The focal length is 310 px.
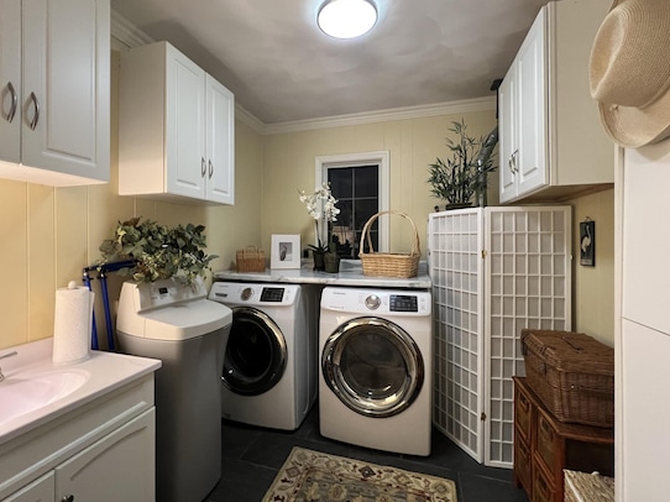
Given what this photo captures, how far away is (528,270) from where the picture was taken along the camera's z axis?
189cm

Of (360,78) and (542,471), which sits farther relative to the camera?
(360,78)

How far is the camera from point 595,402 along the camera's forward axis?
1.34 m

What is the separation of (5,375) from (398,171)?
2.78 metres

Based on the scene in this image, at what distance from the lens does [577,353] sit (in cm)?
144

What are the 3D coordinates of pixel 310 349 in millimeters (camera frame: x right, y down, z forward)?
(-202, 766, 2460)

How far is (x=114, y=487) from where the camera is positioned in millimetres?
1110

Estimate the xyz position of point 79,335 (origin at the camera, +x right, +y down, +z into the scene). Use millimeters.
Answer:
(-1082, 356, 1265)

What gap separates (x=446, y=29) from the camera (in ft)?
5.65

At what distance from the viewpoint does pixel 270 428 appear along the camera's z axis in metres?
2.20

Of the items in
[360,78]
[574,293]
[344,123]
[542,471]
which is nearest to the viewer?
[542,471]

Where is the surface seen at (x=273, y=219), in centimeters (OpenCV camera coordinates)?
(-64, -33, 316)

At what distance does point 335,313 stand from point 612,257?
1437 mm

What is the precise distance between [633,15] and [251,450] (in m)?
2.46

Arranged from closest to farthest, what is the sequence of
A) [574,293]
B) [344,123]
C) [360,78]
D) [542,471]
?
[542,471]
[574,293]
[360,78]
[344,123]

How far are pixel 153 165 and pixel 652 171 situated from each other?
186cm

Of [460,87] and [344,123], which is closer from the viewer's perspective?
[460,87]

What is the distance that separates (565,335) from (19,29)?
8.42 ft

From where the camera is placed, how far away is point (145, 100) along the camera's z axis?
1564mm

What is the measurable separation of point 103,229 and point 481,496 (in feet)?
7.94

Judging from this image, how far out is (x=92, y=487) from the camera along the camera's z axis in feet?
3.37

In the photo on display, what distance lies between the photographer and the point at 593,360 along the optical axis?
137cm

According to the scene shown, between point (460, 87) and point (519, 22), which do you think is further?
point (460, 87)
